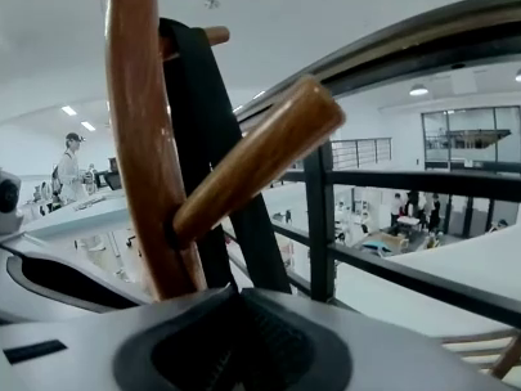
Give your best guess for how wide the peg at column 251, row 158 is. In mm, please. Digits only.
16

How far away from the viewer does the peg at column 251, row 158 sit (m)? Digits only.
0.058

